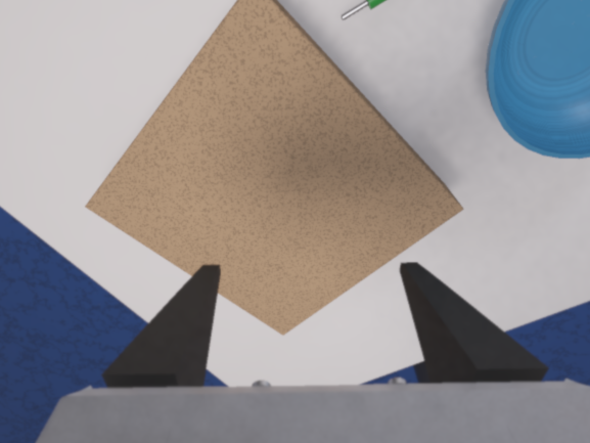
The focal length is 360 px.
the surface at <273, 167> camera range	24.2 cm
the bowl at <557, 63> distance from viewpoint	24.1 cm
depth of the surface at <109, 316>	173.6 cm
Euclidean distance the bowl at <557, 63> to the surface at <142, 324>	189.0 cm
the box at <272, 172> distance from lens	24.4 cm
distance from the surface at <273, 167> to the box at <272, 172>	0.4 cm
distance camera to the surface at <142, 324>	176.4 cm
